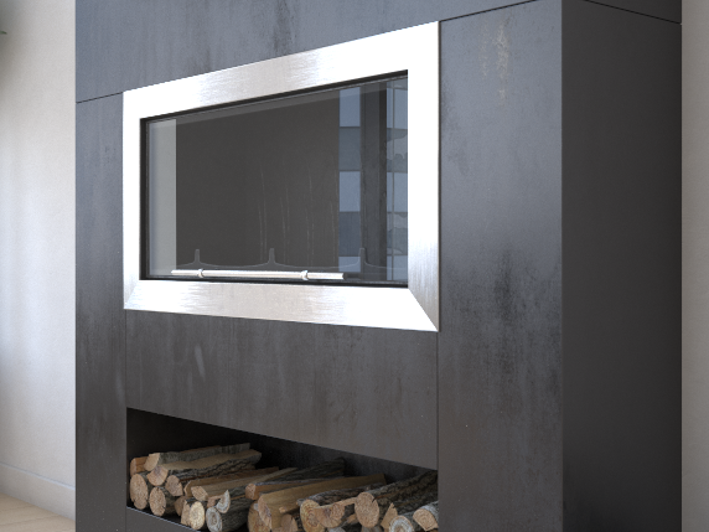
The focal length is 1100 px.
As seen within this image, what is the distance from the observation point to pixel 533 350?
1670mm

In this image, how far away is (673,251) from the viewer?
1827mm

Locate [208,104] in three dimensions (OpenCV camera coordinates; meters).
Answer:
(-0.31, -0.34, 2.29)

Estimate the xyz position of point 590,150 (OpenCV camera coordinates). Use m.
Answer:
(0.36, -0.17, 1.67)

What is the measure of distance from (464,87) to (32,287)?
2263mm

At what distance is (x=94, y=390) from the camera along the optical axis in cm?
267

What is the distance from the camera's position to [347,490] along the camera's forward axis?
7.15 feet

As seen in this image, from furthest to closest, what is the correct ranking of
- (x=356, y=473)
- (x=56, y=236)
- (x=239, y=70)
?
1. (x=56, y=236)
2. (x=356, y=473)
3. (x=239, y=70)

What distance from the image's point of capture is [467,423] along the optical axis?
177 cm

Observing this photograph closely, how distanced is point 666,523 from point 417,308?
1.75ft

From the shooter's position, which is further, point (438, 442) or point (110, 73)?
point (110, 73)

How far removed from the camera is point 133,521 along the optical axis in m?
2.54

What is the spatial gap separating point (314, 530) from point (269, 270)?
1.67ft

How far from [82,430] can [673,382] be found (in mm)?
1508

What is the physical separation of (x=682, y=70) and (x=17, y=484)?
8.88ft

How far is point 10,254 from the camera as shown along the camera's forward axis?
12.3ft

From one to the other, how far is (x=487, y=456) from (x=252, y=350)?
63 centimetres

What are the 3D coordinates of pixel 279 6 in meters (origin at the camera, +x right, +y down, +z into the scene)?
(-0.15, -0.50, 2.12)

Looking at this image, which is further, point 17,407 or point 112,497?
point 17,407

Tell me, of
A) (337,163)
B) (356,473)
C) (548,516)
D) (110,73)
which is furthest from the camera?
(110,73)

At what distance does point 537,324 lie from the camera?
65.5 inches

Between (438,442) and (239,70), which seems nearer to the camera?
(438,442)

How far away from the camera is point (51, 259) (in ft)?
11.6
